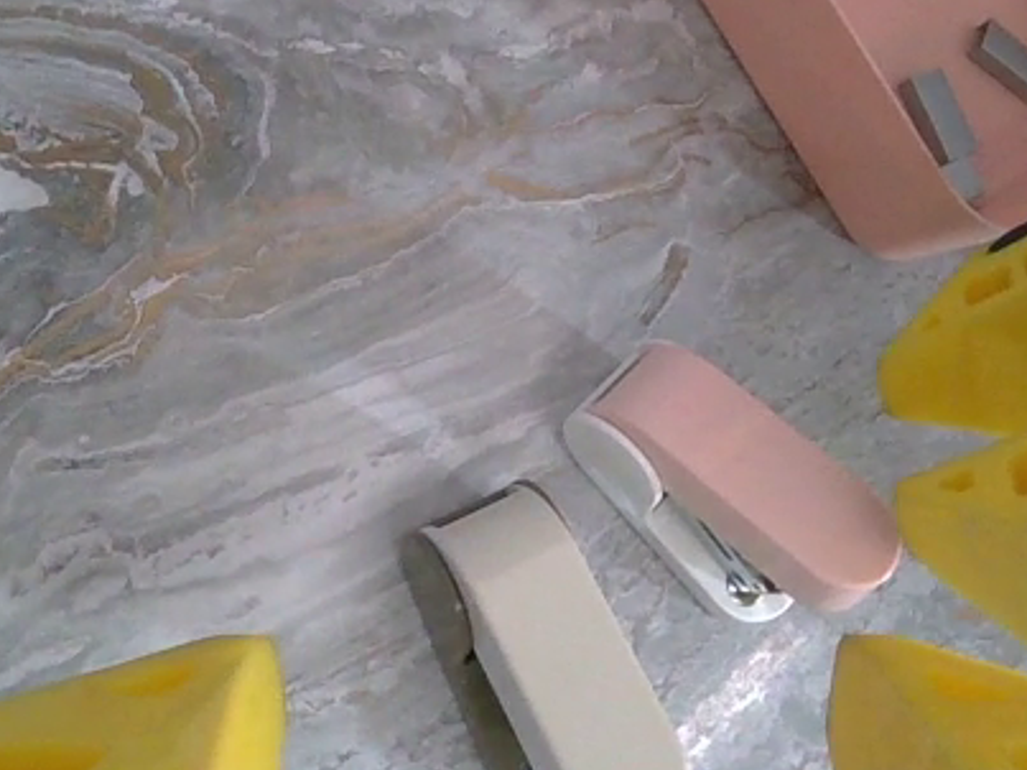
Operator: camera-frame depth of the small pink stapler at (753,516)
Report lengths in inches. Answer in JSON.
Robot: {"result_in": 7.6}
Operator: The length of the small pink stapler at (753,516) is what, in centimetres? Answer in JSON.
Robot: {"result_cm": 6.5}
